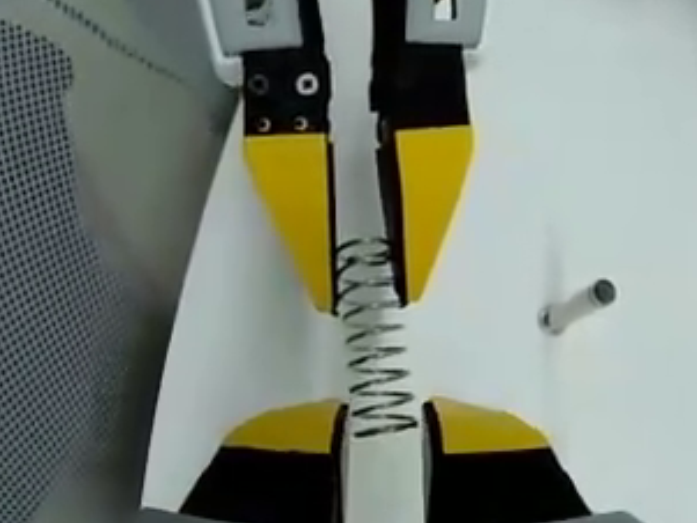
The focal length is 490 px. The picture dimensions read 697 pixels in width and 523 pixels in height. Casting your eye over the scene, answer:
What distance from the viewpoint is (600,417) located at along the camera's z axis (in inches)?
8.55

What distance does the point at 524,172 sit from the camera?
0.859 feet

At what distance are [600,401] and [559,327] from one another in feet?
0.157

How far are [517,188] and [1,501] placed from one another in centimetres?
31.8

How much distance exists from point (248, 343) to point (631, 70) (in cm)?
30.7

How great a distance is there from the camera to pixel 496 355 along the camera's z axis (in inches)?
9.05

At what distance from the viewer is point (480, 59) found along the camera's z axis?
0.289m

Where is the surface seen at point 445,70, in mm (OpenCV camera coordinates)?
(25, -49, 119)

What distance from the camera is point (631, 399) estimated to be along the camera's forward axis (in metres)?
0.219

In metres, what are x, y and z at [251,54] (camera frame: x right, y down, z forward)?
(-0.025, -0.052, 0.114)

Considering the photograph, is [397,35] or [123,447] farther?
[123,447]

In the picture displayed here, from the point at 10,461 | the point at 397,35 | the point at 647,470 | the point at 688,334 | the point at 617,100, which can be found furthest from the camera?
the point at 617,100

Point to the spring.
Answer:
(373, 341)

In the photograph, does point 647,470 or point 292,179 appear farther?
point 647,470

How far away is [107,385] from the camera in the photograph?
0.242 m

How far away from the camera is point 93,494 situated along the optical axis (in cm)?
22.5

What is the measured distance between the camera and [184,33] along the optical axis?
0.247 meters

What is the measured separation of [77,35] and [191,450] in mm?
207
